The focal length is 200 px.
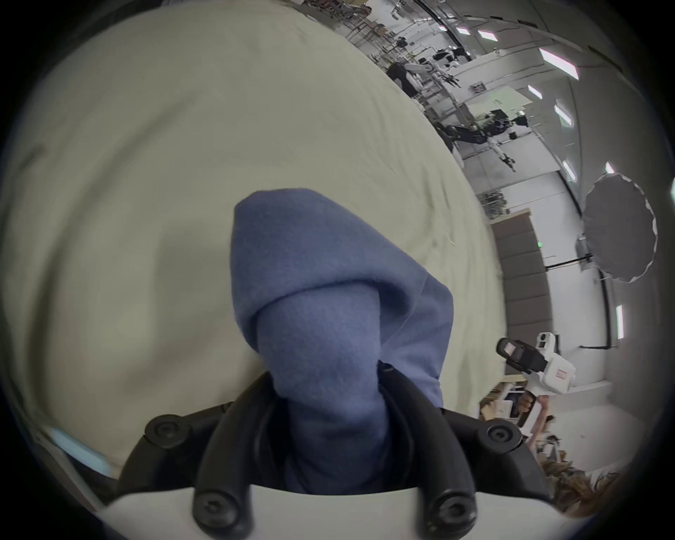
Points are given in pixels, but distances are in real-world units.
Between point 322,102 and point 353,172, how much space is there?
0.410 feet

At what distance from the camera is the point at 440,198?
1.389ft

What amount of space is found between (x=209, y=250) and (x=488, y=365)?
844mm

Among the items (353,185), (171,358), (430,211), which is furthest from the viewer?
(430,211)

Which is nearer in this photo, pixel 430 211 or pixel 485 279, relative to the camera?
pixel 430 211

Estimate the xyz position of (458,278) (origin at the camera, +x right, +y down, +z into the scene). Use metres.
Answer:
(0.264, 0.017, 0.384)

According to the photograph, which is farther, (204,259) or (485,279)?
(485,279)

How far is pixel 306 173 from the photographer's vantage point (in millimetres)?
171

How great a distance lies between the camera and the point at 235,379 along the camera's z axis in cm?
10.1

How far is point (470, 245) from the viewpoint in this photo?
0.537m

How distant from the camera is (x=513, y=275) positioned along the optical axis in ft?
3.312

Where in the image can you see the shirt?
(321, 311)

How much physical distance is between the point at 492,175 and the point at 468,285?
3151 mm

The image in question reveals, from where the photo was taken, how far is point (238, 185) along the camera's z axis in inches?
5.00

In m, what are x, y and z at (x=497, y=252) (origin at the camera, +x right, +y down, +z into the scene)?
(1.145, -0.129, 1.135)

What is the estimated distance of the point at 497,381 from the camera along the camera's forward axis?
0.676 metres

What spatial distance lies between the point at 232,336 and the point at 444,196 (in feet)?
1.764

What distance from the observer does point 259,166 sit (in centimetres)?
14.1
